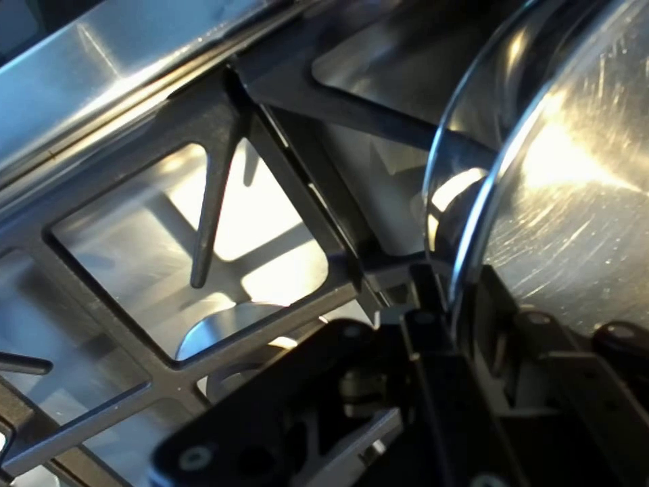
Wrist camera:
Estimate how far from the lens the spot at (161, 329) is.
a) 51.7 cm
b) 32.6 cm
b
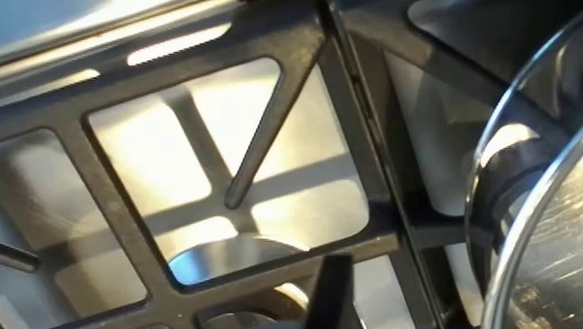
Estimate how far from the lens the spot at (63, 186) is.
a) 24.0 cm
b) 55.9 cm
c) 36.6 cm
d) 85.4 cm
c
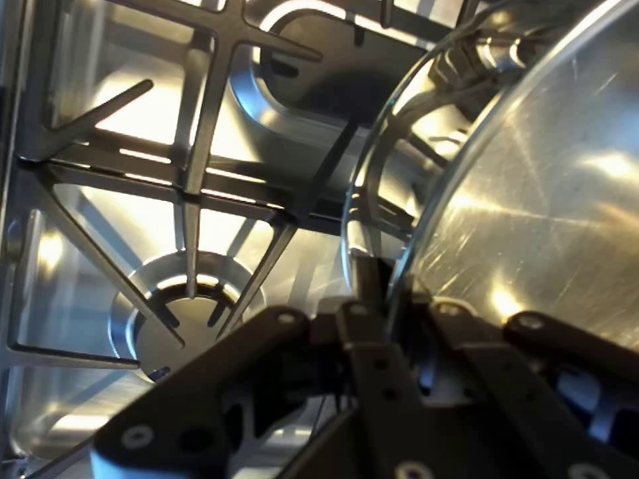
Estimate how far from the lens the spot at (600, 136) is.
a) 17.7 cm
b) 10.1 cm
a
